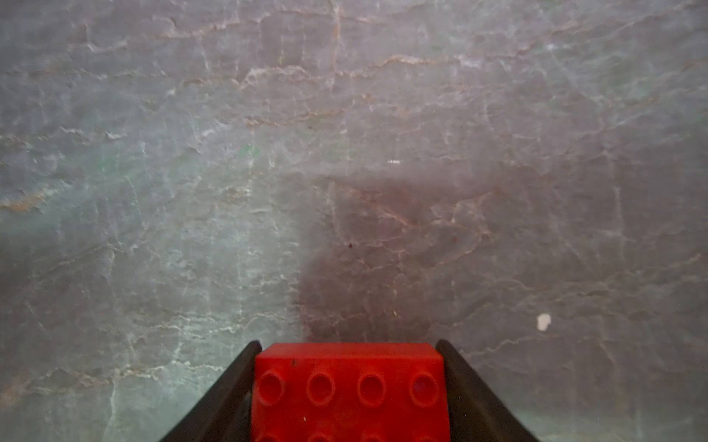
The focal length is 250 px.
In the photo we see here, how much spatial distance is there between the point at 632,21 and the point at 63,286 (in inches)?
13.34

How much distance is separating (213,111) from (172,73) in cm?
4.1

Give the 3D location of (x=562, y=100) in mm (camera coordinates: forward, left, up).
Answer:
(128, -111, 56)

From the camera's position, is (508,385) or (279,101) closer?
(508,385)

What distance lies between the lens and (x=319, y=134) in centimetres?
13.9

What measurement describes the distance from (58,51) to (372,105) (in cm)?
22.1

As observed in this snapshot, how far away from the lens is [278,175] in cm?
13.7

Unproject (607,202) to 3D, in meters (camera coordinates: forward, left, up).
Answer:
(0.118, -0.123, 0.006)

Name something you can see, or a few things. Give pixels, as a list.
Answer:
- red lego brick (349, 389)

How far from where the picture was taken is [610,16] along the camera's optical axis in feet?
0.438

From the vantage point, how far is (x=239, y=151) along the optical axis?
14.2cm

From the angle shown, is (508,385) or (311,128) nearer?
(508,385)

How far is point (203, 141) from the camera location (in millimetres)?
146

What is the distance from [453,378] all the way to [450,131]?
10.7cm

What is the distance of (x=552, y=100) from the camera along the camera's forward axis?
0.129 m

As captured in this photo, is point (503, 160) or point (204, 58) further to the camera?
point (204, 58)

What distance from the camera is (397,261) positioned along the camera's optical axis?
12.3 centimetres

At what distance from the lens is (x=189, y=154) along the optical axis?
0.145 meters
